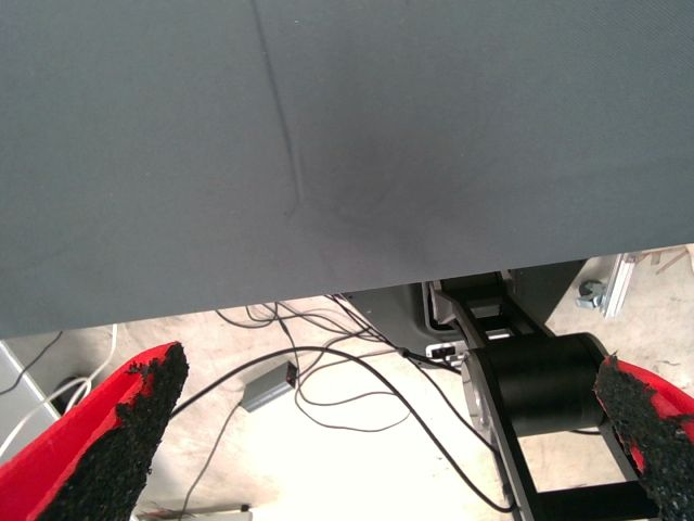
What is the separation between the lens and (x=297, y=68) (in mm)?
220

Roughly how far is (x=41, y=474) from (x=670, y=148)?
31.0cm

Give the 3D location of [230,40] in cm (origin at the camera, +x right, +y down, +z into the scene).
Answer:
(-6.2, -11.4, 21.2)

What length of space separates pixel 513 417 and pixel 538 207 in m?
0.340

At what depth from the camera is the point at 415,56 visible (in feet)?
0.715

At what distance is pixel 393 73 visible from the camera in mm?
222

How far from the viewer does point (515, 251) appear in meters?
0.279

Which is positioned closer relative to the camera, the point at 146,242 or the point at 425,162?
the point at 425,162

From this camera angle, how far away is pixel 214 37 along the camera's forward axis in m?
0.211

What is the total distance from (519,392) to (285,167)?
16.37 inches

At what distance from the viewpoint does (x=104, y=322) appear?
30.6cm

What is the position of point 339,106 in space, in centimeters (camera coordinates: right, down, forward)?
(-0.8, -8.7, 23.0)

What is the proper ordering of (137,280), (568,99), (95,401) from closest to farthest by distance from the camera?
(95,401) → (568,99) → (137,280)

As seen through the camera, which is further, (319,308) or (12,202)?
(319,308)

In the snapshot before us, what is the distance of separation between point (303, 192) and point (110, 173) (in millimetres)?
113

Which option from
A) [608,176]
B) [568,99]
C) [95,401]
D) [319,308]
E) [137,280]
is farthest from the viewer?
[319,308]

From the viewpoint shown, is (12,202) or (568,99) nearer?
(568,99)

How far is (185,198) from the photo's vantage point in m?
0.256

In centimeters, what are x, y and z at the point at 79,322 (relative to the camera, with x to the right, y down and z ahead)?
(-20.0, 4.1, 30.6)

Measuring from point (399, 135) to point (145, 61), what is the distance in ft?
0.454

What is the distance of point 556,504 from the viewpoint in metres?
0.384

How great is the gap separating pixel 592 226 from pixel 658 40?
0.105m

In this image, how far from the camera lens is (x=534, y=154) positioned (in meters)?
0.246
